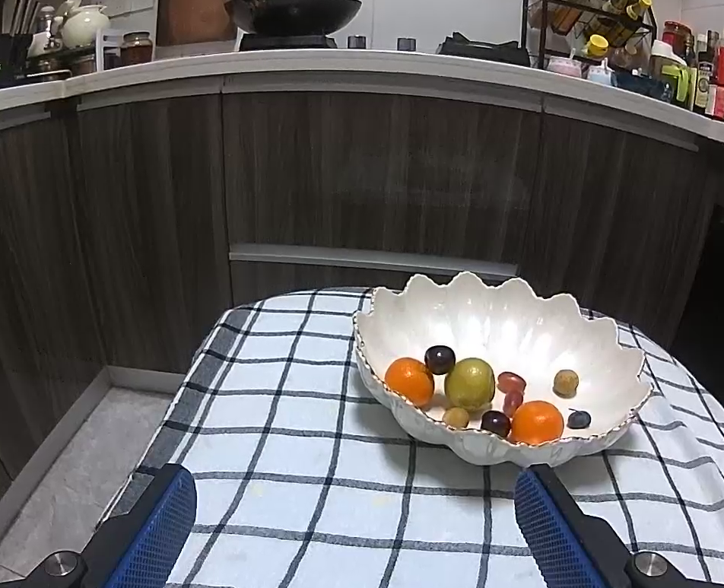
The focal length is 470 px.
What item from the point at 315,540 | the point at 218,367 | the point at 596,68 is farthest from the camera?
the point at 596,68

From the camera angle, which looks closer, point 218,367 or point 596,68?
point 218,367

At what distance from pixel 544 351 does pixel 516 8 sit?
1.140 metres

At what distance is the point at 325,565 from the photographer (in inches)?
10.32

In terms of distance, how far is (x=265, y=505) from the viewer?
0.997 feet

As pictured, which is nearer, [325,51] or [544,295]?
[325,51]

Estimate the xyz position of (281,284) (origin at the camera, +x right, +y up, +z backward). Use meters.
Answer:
(-0.166, 0.020, -0.958)

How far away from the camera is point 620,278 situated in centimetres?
88.1

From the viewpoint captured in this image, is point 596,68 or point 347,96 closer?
point 347,96

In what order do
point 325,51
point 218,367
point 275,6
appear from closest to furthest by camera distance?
point 218,367 → point 325,51 → point 275,6

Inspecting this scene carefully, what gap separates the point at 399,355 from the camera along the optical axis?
471 millimetres

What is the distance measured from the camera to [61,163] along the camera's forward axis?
0.837m

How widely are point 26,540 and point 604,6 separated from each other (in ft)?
6.031

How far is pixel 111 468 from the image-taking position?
886mm

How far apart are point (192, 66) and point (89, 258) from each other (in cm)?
51.0

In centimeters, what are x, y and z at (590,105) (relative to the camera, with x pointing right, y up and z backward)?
(42.1, 36.1, -74.5)

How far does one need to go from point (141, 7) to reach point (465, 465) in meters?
1.564

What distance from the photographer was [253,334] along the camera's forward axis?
0.515 m

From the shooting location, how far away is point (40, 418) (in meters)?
0.812

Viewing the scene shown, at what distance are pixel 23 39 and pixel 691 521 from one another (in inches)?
67.21

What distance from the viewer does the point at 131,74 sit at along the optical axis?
760 millimetres

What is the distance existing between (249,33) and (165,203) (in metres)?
0.462

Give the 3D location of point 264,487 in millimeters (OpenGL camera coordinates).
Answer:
(-73, -142, -319)
